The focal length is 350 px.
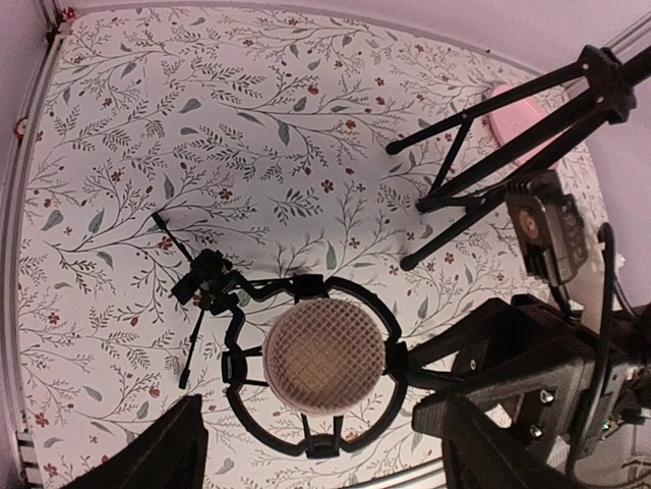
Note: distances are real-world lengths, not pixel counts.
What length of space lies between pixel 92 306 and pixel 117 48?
36.3 centimetres

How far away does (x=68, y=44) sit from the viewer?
371mm

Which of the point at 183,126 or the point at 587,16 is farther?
the point at 587,16

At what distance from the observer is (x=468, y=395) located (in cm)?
13.4

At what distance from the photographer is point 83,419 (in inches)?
11.30

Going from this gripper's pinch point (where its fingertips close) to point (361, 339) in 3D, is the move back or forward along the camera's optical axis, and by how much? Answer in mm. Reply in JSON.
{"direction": "forward", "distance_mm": 40}

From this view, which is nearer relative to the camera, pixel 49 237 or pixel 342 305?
pixel 342 305

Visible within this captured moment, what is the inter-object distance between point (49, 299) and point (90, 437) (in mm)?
163

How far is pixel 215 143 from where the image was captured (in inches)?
15.97

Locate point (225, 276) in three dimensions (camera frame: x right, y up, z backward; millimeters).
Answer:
(-54, -20, -185)

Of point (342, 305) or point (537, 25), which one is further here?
point (537, 25)

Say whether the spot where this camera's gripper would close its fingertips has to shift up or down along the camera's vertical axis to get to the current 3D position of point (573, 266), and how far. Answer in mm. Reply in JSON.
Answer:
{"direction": "up", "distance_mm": 39}

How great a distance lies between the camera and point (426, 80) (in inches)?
21.26

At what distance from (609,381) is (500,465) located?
0.357ft

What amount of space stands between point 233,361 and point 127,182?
0.298 meters

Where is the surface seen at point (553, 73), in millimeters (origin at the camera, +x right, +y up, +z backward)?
(193, 139, -223)

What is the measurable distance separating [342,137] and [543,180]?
1.150 feet

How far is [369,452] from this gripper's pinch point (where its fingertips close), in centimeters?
35.2

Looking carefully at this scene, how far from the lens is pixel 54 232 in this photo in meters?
0.323

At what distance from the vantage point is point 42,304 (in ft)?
0.990

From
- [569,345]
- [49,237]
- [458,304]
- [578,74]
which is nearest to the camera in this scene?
[569,345]

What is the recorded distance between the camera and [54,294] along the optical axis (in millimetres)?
309

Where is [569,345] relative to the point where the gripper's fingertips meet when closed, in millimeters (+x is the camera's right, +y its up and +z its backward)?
(113, 3, -33)

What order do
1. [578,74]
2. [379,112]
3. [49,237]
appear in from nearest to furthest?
1. [578,74]
2. [49,237]
3. [379,112]

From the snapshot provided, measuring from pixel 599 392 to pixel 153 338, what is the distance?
1.256 feet

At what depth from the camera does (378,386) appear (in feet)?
1.297

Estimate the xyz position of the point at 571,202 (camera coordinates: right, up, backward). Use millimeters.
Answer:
(114, 17, -131)
